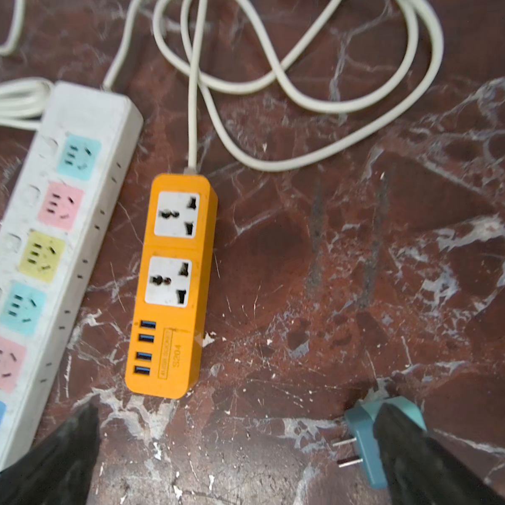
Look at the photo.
Keeping the orange power strip at (173, 284) still, would the gripper need to go left to be in line with it? (Y/N) -> Y
Judging by the photo, are the gripper fingertips left of the white power strip at (37, 271) or right of it? -> right
Is the teal plug inside the sphere of radius 8 in centered on the gripper fingertips? (Y/N) -> Y
Tell me if the teal plug is up or down from the orange power strip at (173, 284) in this photo. -> down
